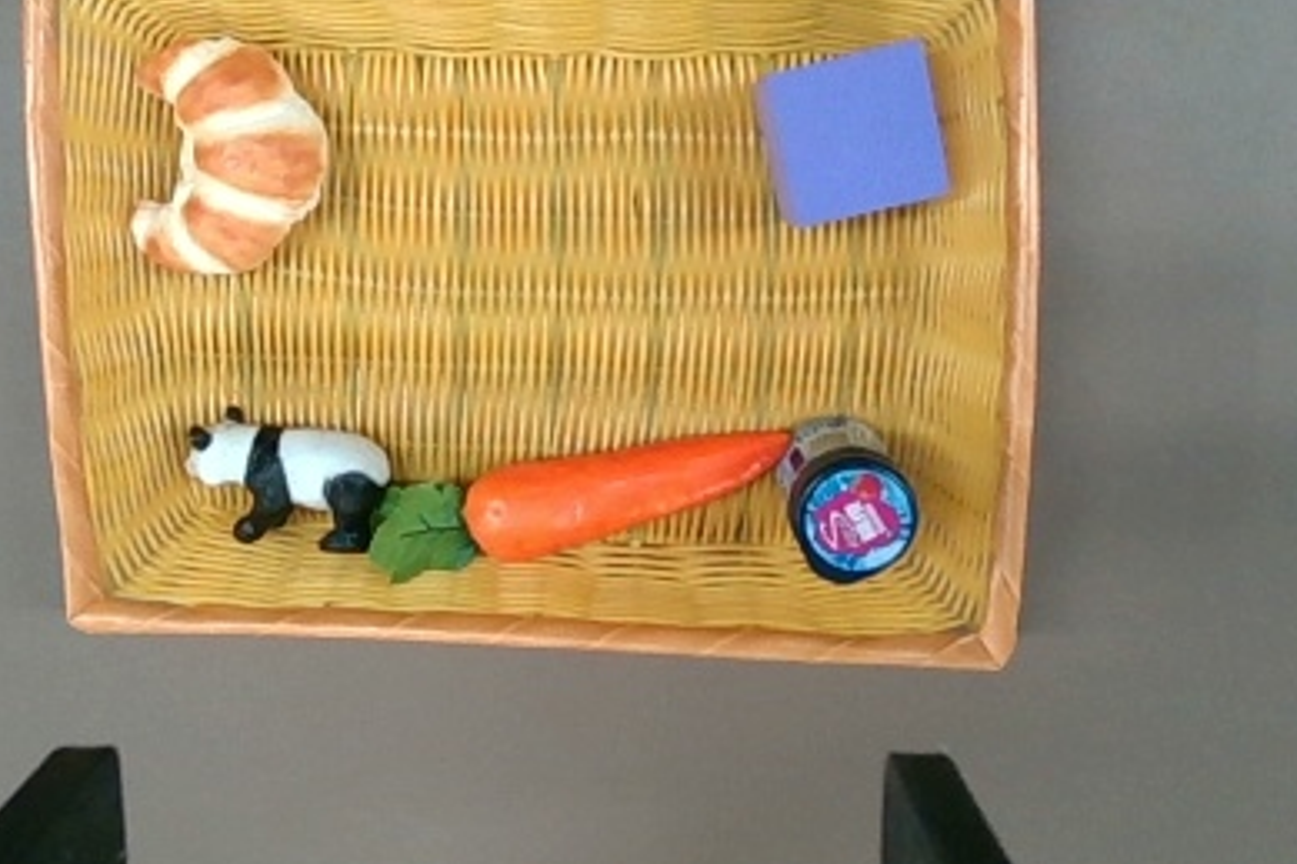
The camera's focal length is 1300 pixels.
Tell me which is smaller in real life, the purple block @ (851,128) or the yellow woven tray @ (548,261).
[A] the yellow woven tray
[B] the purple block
[B]

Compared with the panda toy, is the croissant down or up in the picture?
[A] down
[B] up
[B]

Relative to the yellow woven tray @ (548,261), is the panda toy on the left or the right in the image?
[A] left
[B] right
[A]

